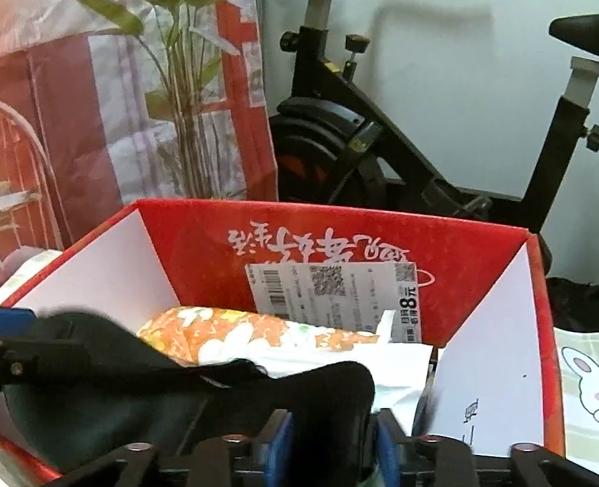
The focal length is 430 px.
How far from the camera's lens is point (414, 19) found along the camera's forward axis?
103.5 centimetres

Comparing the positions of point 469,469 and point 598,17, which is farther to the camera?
point 598,17

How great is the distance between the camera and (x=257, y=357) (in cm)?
26.8

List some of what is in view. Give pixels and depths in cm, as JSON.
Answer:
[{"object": "open red box", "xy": [474, 264], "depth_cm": 26.2}, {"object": "white packet", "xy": [398, 373], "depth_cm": 22.3}, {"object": "exercise bike", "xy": [406, 147], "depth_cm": 92.2}]

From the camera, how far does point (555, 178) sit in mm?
735

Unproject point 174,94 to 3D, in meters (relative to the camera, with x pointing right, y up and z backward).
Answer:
(-0.233, 0.284, -0.758)

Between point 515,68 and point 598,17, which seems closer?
point 598,17

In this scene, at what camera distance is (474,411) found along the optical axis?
0.19 meters

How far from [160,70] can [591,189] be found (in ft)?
3.36

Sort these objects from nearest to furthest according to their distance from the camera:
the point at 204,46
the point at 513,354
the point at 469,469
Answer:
the point at 469,469 < the point at 513,354 < the point at 204,46

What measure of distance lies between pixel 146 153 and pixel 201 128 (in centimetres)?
13.2

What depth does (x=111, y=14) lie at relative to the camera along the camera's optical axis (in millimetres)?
606

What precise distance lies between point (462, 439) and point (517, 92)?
1.03 meters

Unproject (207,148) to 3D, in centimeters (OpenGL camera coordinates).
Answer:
(-18.5, 19.5, -85.2)

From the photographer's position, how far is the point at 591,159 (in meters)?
0.90

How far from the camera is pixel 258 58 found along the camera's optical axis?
2.937 ft

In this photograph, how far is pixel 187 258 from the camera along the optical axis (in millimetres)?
353

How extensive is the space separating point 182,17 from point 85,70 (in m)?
0.22
